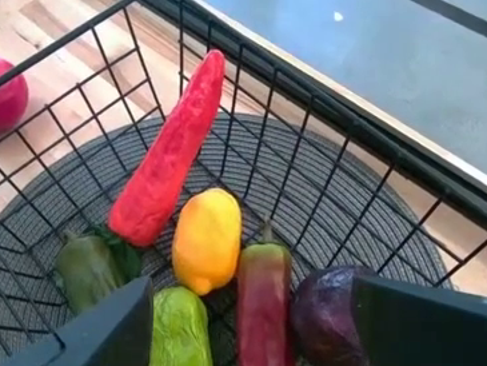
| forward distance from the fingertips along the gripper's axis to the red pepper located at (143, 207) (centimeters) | 18.9 |
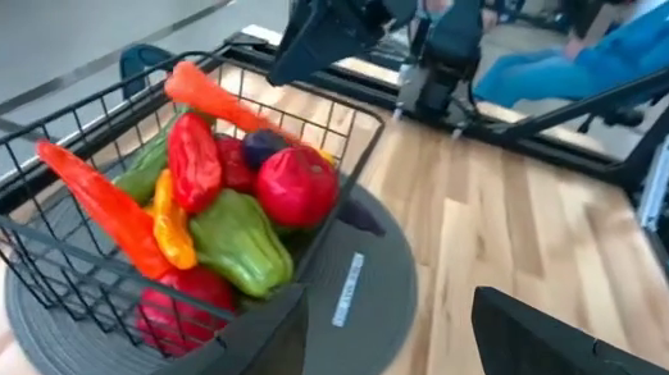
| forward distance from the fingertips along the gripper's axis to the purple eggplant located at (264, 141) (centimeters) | 27.2 |
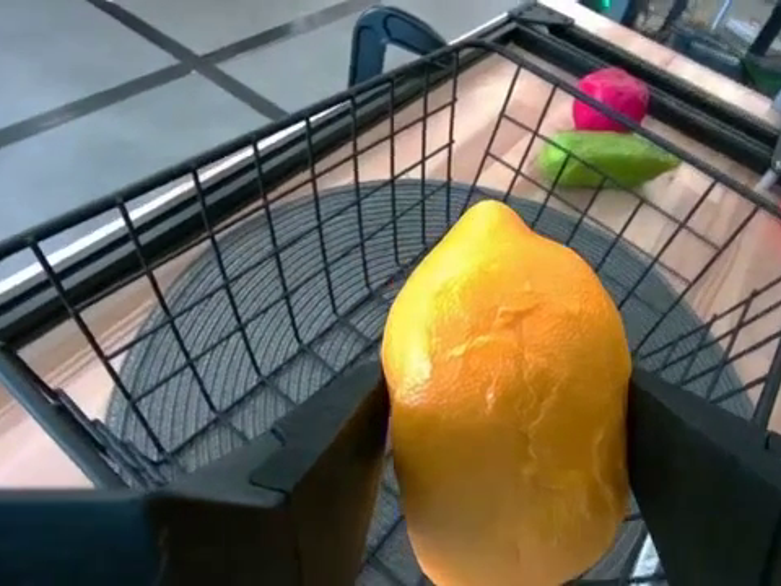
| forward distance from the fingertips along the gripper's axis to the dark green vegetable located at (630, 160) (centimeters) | 35.7 |
